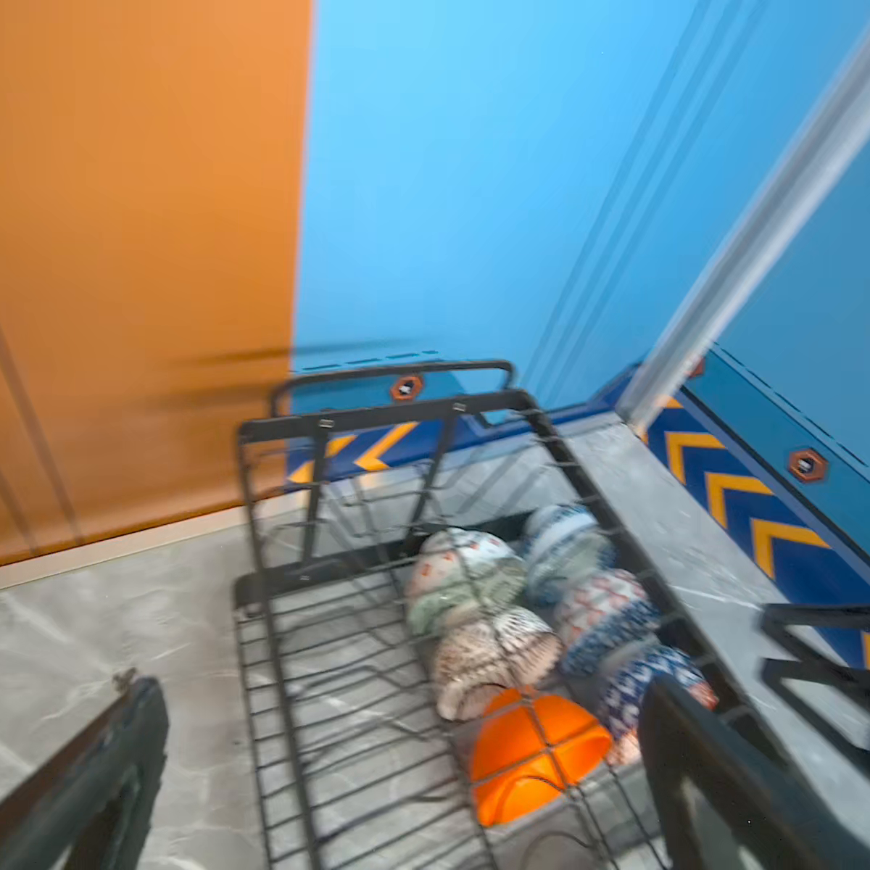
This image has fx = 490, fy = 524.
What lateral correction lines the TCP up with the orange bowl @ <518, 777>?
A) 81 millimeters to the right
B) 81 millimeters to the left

A

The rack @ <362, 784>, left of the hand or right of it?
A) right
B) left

B

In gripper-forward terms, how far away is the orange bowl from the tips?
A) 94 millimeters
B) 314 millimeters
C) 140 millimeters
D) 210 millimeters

C

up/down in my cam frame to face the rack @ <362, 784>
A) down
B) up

A

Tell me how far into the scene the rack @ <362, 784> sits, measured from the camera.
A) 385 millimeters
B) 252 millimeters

A

